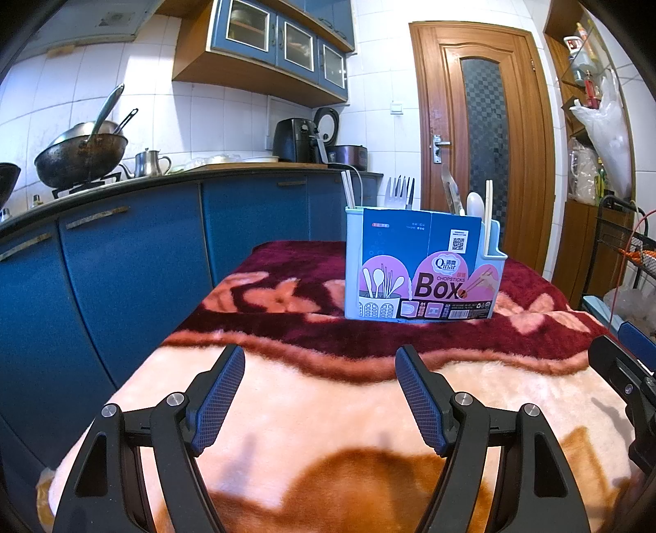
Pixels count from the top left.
Question: Determine the distance from the point at (429, 164) to the point at (256, 289). In inches, please.
Answer: around 55.3 in

Question: Could you tell me how far apart the point at (196, 124) and the point at (226, 474) really are? In inches, please.
Answer: around 51.3 in

Question: camera to the point at (256, 289) longer than camera to the point at (394, 144)?
Answer: no

